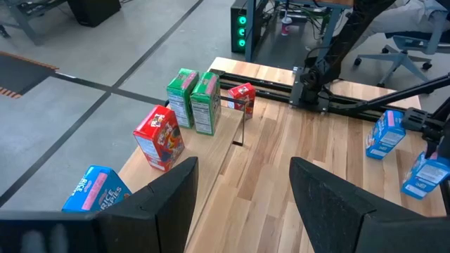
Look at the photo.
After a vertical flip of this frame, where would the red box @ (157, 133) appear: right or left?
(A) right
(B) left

(B)

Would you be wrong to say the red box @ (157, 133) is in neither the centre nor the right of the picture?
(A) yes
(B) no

(B)

